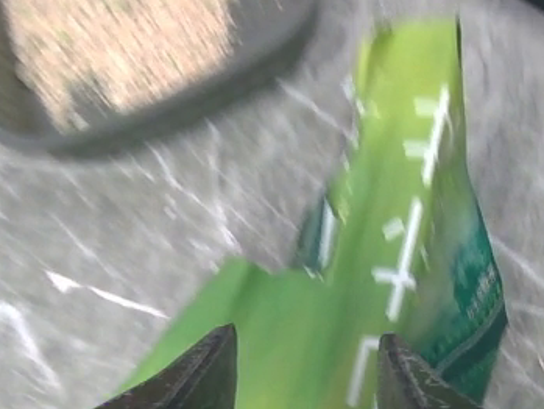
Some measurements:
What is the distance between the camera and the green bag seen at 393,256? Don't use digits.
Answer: Twenty centimetres
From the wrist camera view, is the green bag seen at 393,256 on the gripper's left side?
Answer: No
